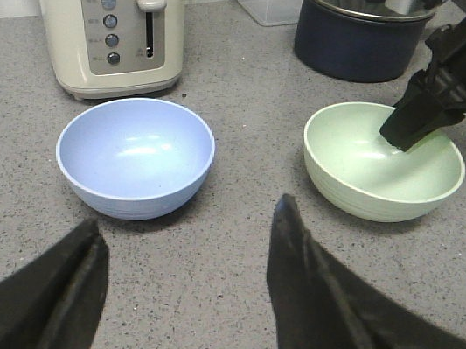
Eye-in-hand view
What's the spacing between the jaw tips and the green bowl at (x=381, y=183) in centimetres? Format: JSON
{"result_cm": 35.0}
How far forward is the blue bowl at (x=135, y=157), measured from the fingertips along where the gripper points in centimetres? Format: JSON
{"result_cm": 29.5}
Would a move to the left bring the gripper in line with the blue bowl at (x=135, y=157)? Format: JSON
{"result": true}
